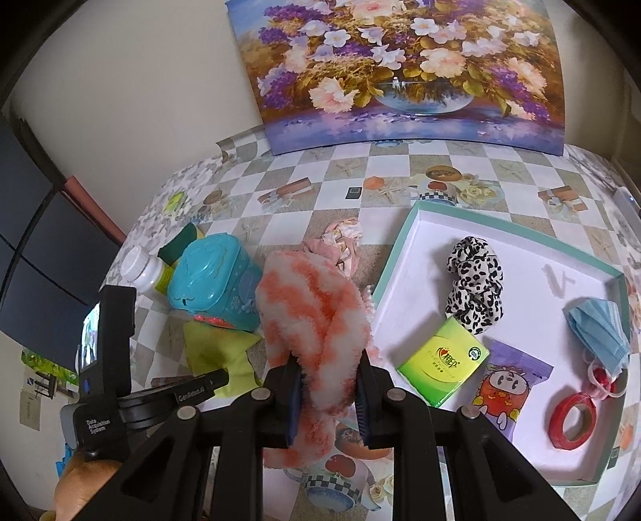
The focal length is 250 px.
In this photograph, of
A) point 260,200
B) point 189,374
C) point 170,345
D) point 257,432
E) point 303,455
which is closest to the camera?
point 257,432

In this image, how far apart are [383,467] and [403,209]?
28.3 centimetres

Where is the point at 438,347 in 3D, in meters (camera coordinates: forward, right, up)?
(0.175, 0.090, -0.051)

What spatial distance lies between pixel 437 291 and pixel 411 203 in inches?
5.08

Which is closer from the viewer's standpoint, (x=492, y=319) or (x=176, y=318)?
(x=492, y=319)

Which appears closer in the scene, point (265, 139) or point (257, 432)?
point (257, 432)

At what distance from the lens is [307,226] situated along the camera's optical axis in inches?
12.75

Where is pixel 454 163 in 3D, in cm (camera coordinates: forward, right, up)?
(30.5, 19.7, 18.1)

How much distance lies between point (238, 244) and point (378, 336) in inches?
6.29

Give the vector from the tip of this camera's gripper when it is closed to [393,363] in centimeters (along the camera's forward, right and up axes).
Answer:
(7.4, 5.9, -3.5)

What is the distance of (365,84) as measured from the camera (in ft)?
1.027

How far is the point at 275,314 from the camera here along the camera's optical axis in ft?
0.347

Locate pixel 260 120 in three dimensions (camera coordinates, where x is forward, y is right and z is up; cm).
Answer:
(50.1, -16.1, 40.3)

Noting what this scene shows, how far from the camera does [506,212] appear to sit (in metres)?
0.240

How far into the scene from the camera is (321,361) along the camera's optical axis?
95 mm

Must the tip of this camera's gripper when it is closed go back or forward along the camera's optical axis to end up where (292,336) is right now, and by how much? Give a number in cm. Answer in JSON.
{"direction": "back", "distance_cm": 2.8}

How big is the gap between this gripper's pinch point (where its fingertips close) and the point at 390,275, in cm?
12.3

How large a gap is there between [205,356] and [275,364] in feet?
0.565

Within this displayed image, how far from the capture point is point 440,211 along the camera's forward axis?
0.800ft

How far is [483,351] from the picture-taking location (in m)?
0.160

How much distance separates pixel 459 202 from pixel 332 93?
28.8cm

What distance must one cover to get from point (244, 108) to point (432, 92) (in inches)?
17.24

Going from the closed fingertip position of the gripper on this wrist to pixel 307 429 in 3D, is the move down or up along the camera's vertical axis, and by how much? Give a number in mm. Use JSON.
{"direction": "down", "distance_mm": 29}

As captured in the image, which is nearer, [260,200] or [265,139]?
[260,200]

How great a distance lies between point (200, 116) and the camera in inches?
19.72

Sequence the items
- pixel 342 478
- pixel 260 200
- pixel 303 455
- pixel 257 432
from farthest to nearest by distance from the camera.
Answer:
pixel 260 200, pixel 342 478, pixel 303 455, pixel 257 432

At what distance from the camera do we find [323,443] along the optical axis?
0.323 feet
